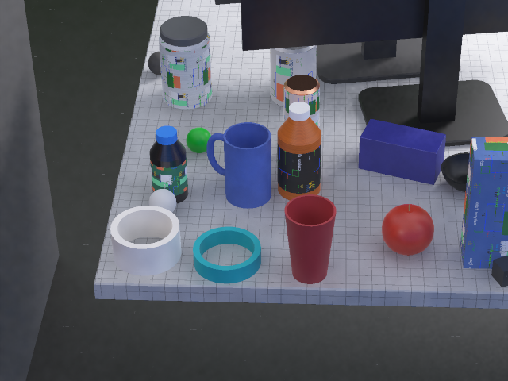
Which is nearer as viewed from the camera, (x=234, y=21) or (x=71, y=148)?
(x=234, y=21)

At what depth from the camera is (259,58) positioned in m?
2.251

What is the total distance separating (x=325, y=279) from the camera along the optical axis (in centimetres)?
179.3

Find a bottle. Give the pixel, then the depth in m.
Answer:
(298, 153), 1.878 m

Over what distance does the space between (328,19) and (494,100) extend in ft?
1.094

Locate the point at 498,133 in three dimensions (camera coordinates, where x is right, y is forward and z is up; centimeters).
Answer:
(37.8, 204.3, 8.8)

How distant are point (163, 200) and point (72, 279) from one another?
94.7cm

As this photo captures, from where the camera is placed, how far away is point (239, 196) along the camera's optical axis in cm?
190.9

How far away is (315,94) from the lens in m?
1.930

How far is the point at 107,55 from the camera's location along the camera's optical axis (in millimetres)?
3495

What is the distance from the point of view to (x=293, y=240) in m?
1.742

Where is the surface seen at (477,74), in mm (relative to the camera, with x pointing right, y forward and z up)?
(373, 2200, 194)

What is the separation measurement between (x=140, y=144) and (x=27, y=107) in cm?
53.3

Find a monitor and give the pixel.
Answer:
[390,24]

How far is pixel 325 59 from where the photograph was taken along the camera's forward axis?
2.227m

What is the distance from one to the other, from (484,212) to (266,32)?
1.477 ft

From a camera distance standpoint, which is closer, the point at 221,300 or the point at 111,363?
the point at 221,300

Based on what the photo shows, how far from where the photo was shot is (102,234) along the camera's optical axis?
2.896 metres

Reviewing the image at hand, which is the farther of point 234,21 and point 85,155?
point 85,155
